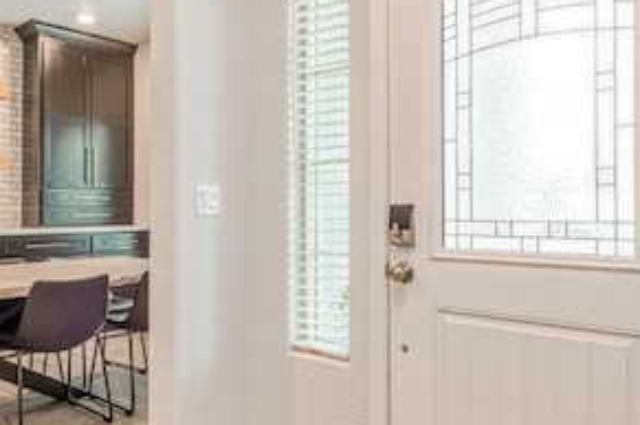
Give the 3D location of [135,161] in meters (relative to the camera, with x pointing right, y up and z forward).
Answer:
(-1.92, 0.53, 6.25)

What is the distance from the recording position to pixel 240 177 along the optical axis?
7.87 feet

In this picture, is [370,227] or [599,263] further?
[370,227]

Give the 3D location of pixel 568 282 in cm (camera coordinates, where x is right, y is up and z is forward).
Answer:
(67, -19, 165)

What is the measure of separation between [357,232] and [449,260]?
361 mm

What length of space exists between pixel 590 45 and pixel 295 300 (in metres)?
1.33

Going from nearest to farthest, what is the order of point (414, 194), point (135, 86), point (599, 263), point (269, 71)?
point (599, 263) → point (414, 194) → point (269, 71) → point (135, 86)

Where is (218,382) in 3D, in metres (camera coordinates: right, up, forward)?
(-0.39, -0.65, 2.33)

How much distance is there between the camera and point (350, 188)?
7.01 feet

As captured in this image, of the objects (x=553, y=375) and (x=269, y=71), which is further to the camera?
(x=269, y=71)

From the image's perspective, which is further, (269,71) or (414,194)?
(269,71)

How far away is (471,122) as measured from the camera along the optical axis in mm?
1843

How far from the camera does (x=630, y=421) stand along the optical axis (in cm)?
157

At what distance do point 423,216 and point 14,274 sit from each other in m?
2.24

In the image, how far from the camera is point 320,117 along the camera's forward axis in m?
2.25

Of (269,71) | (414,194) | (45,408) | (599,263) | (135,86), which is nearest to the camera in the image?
(599,263)

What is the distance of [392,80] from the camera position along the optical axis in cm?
200

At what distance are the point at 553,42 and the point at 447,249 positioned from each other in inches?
26.6

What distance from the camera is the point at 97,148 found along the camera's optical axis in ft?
18.9

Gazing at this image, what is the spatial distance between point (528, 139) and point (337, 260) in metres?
0.82

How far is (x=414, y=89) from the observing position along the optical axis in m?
1.95

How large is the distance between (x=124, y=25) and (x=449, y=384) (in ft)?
15.7

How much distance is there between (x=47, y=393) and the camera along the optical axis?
344cm
